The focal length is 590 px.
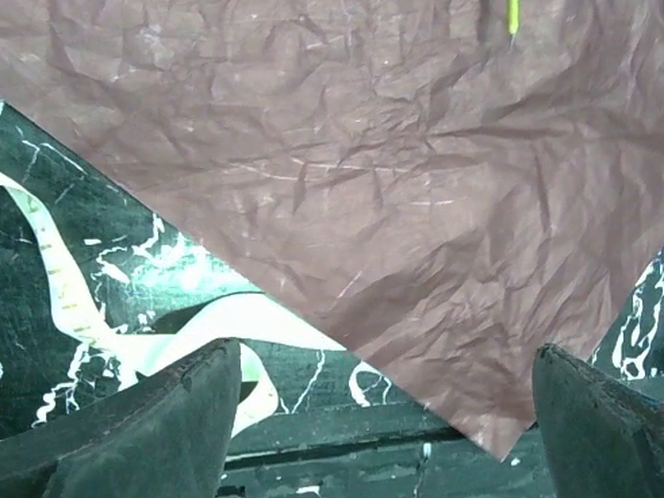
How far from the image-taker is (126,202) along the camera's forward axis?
26.6cm

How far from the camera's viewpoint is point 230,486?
0.315 m

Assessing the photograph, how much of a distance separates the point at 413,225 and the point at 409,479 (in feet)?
0.534

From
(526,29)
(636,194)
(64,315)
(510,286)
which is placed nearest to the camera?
(64,315)

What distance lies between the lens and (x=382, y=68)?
29.4 centimetres

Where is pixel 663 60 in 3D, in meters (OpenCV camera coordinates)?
(0.212, -0.121, 0.358)

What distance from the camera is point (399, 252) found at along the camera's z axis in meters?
0.319

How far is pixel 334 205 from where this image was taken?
0.300m

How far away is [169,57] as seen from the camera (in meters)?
0.260

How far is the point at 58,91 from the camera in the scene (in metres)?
0.249

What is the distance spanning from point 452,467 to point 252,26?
28.5 centimetres

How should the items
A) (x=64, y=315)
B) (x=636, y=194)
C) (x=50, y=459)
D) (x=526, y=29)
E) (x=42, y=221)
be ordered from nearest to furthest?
(x=50, y=459), (x=42, y=221), (x=64, y=315), (x=526, y=29), (x=636, y=194)

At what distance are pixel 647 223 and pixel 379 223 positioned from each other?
0.676 ft

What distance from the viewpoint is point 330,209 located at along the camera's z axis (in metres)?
0.300

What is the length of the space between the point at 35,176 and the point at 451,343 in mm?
227

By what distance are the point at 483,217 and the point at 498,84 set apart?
74 mm

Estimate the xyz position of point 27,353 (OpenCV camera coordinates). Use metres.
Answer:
(-0.131, 0.046, 0.264)

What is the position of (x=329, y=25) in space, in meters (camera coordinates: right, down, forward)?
(0.000, -0.104, 0.280)

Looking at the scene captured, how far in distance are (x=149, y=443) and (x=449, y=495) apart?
324 millimetres

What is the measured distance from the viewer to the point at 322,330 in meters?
0.310

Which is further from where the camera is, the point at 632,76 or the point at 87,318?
the point at 632,76

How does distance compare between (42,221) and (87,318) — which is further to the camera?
(87,318)

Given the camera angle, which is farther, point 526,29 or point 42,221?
point 526,29
